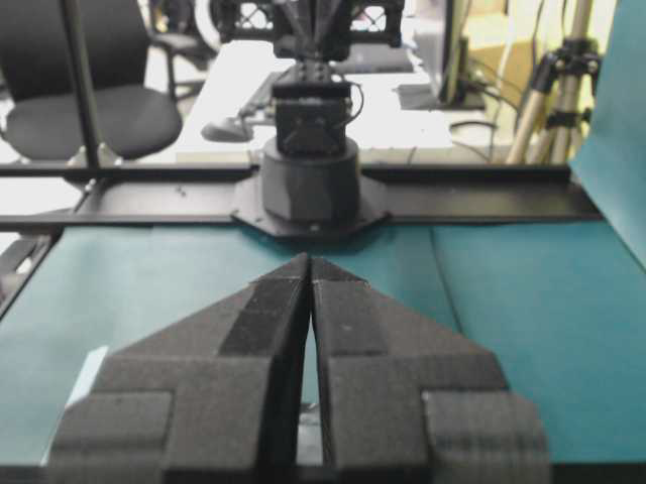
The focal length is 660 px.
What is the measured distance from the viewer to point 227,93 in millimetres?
1246

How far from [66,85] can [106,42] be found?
15.1 cm

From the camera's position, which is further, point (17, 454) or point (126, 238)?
point (126, 238)

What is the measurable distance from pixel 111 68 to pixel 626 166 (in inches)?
54.84

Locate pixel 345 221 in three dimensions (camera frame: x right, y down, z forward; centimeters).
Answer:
(3.0, -3.3, 72.4)

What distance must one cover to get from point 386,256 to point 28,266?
15.29 inches

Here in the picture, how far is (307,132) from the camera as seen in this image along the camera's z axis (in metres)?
0.656

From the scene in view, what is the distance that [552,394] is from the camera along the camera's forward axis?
20.86 inches

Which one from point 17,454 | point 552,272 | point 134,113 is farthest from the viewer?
point 134,113

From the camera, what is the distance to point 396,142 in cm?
106.6

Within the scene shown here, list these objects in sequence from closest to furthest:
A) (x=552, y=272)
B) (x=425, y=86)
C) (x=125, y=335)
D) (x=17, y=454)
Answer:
(x=17, y=454) < (x=125, y=335) < (x=552, y=272) < (x=425, y=86)

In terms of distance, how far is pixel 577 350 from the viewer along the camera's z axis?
57.7cm

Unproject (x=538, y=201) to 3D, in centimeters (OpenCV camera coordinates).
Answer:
(27.5, -6.3, 82.1)

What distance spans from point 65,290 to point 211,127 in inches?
19.55

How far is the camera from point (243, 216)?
2.440 ft

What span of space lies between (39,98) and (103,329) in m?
1.278

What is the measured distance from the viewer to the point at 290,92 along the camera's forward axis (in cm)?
62.8

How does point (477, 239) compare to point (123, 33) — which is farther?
point (123, 33)

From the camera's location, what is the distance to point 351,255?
2.299ft

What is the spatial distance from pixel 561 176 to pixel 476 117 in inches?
14.96

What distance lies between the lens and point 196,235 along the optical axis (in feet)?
2.486

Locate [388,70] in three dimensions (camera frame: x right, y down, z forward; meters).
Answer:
(0.149, -0.392, 1.415)
